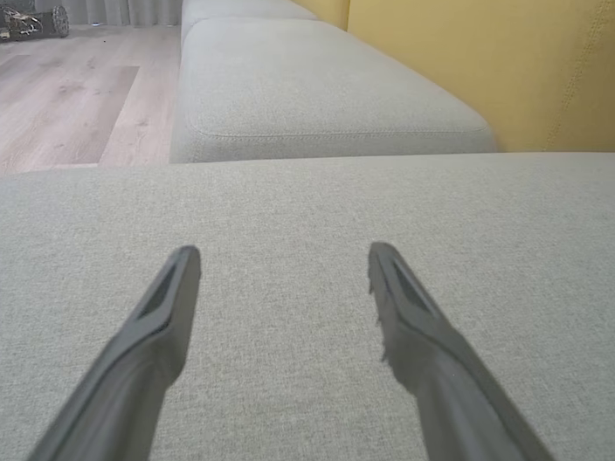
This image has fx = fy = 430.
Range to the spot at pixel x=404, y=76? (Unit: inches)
I'd estimate 35.4 in.
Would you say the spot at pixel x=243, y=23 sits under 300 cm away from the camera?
Yes.
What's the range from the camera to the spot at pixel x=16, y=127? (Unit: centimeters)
Maybe 143.7 cm.
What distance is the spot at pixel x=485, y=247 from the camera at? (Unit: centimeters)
That's 34.9 cm.
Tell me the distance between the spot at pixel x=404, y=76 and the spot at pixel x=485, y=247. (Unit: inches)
Best guess: 25.5 in.
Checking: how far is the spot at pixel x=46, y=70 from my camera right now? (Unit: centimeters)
Its depth is about 207.1 cm.
